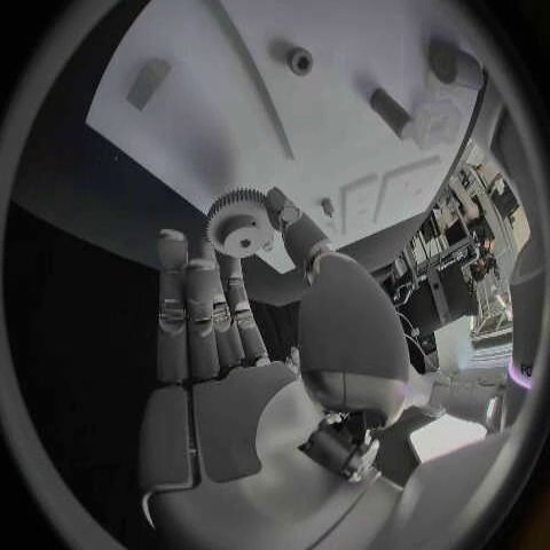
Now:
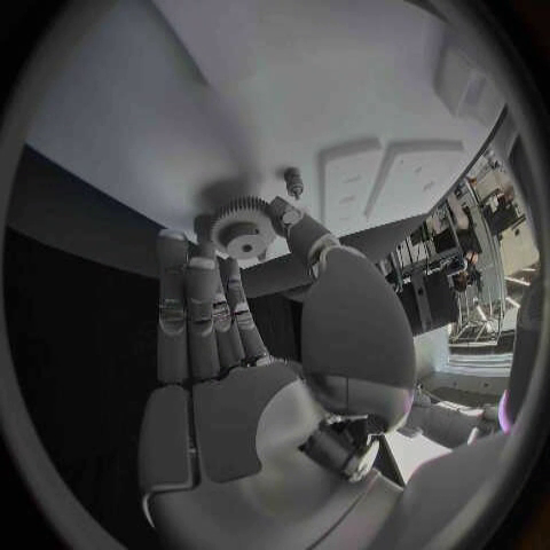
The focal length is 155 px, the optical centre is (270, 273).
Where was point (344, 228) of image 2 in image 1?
[360, 234]
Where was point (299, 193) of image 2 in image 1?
[331, 212]
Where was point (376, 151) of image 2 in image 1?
[375, 181]
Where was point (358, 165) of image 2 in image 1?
[365, 191]
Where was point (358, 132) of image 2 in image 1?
[364, 172]
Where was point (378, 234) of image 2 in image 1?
[387, 235]
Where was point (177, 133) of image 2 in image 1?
[265, 181]
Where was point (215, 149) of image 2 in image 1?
[285, 190]
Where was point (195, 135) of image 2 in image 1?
[275, 183]
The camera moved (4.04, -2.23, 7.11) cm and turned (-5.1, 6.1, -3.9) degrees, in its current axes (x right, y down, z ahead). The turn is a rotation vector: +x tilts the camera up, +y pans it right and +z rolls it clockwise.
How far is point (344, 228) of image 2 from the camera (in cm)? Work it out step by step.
Same point in image 1: (360, 234)
Lens distortion: too large to triangulate
Depth by eye: about 21.5 cm
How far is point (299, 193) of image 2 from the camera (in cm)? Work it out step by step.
Same point in image 1: (331, 212)
Lens distortion: too large to triangulate
Depth by eye: about 11.3 cm
